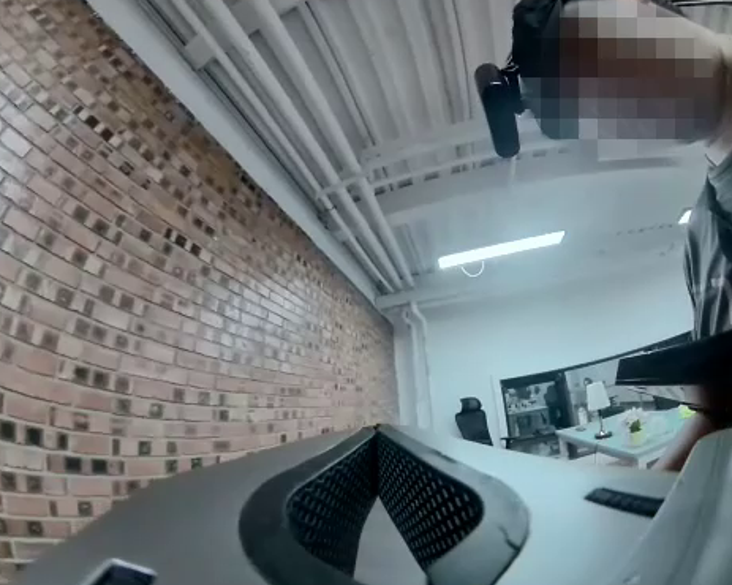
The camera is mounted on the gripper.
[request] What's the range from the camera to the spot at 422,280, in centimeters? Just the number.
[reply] 295.9
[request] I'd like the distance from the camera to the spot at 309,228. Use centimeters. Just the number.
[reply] 178.8
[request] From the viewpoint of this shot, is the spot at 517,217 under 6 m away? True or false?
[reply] True
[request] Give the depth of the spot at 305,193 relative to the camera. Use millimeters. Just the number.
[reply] 1820
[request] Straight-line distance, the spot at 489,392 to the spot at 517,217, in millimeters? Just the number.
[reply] 2205
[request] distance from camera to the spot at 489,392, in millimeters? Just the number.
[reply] 2742
